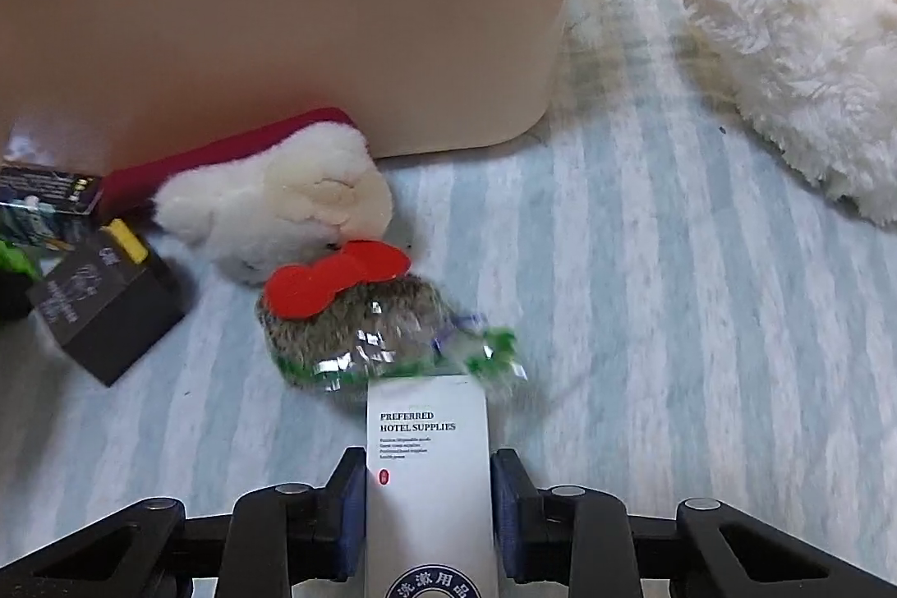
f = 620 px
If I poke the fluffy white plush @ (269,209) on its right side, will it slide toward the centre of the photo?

no

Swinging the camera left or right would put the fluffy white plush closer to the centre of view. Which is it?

left

